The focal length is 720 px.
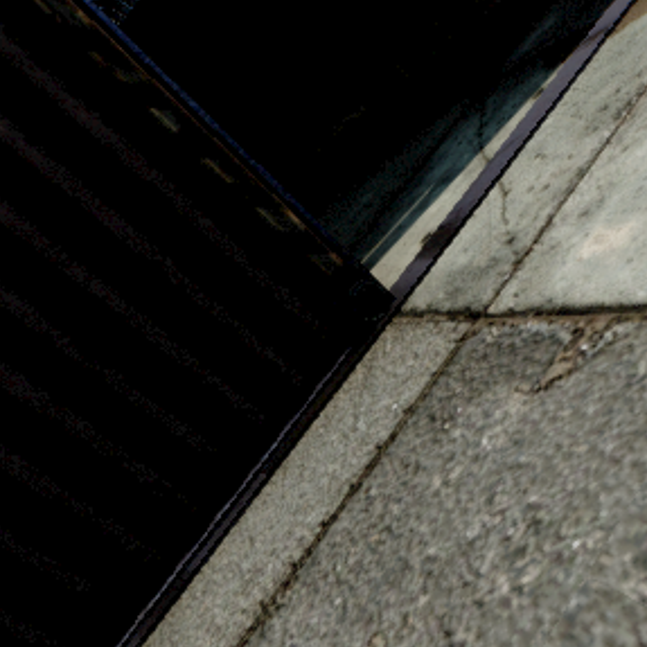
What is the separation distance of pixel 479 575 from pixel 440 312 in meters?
2.89

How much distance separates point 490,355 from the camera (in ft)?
15.3

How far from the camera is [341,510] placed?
4762mm

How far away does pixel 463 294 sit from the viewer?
5731 millimetres

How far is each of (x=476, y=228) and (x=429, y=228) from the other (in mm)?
1156

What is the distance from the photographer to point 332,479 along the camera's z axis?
5209mm

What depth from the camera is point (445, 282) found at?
6.21 meters

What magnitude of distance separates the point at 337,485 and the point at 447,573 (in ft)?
5.63

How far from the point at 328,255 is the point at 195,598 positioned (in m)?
3.13

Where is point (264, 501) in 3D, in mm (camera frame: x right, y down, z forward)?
(-444, 1483, 5907)

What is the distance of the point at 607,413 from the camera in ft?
11.0

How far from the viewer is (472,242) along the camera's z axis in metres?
6.40

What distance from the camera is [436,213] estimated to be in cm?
788

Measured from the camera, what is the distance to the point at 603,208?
16.0 feet

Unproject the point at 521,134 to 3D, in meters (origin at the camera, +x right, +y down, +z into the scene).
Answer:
(2.06, -1.90, 7.31)

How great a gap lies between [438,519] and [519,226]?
2.89 m

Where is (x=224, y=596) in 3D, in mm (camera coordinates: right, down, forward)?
(-693, 2012, 5241)
